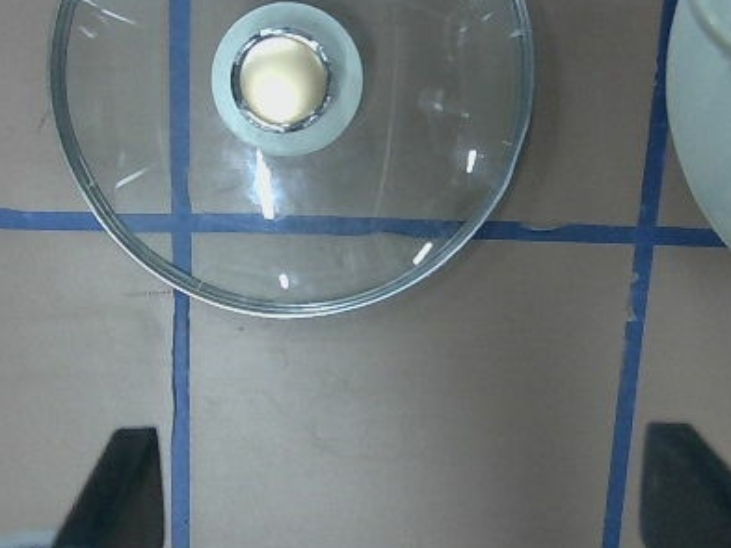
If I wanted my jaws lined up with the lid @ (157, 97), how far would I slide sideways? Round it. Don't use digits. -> eleven centimetres left
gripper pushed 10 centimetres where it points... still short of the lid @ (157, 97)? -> yes
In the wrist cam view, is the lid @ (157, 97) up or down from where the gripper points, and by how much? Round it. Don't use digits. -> five centimetres up
